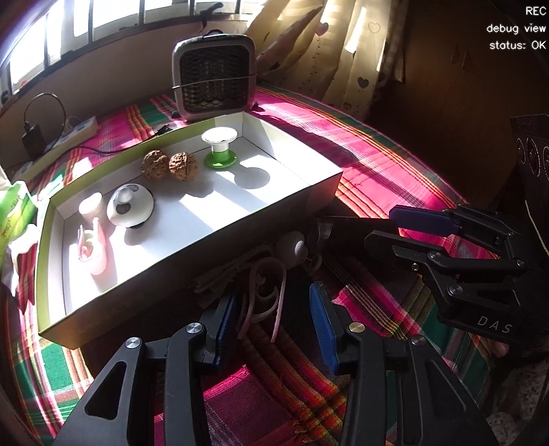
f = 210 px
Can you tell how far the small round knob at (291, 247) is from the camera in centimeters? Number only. 13.0
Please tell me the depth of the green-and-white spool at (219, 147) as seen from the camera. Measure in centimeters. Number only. 18.5
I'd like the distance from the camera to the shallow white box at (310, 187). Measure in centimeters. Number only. 13.6
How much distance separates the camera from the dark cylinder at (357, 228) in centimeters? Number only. 13.5
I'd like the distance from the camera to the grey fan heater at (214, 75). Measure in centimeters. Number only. 21.8
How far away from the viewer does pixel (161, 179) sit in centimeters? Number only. 18.1
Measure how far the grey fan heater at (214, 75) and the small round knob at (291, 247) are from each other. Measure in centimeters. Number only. 25.4
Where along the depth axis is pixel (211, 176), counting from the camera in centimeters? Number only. 18.9
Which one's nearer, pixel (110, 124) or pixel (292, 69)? pixel (110, 124)
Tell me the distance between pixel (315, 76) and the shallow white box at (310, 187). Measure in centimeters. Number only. 69.6
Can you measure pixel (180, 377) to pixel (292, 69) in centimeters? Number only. 83.1
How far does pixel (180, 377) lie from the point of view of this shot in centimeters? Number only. 5.1
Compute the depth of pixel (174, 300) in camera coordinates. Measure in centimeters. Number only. 11.9
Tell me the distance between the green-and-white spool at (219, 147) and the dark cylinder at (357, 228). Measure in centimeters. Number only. 14.2
